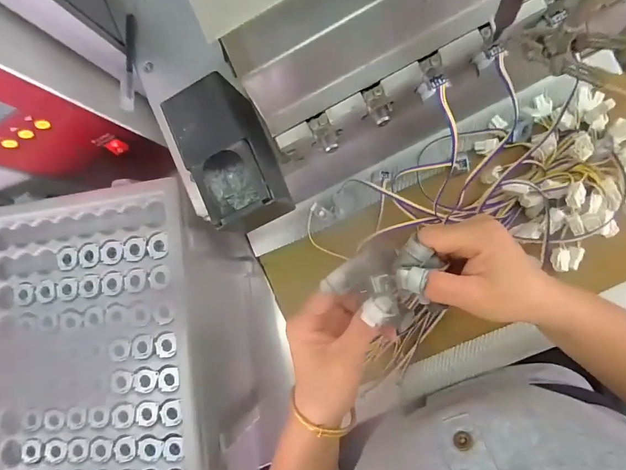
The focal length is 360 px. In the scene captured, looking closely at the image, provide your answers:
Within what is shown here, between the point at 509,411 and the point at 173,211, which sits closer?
the point at 509,411

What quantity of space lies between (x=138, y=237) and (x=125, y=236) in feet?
0.066

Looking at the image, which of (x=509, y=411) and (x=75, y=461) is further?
(x=75, y=461)

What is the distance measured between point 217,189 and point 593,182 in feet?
1.171

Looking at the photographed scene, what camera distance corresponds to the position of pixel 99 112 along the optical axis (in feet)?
1.247

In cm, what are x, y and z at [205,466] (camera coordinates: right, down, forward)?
(-10.9, 23.6, 37.1)

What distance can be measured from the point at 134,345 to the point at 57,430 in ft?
0.460

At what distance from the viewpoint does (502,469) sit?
210 millimetres

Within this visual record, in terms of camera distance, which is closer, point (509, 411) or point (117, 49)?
point (509, 411)

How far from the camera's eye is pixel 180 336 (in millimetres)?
389

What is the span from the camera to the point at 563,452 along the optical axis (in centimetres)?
20.2

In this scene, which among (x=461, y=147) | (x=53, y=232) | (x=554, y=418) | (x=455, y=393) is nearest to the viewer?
(x=554, y=418)

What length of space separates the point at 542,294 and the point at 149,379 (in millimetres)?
387

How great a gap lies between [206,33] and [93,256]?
29.2 centimetres

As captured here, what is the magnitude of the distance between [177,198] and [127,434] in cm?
26.3

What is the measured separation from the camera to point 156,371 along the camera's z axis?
1.311 feet

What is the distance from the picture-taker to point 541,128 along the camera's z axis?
0.378 metres

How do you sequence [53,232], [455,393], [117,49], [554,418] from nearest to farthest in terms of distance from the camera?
[554,418] < [455,393] < [117,49] < [53,232]

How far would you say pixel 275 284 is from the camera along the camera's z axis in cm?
44.5

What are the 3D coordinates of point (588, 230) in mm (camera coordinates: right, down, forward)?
(256, -5, 326)

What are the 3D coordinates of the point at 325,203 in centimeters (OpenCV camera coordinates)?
(1.6, -3.7, 42.9)

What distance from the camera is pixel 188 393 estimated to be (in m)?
0.379

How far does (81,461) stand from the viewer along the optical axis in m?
0.413
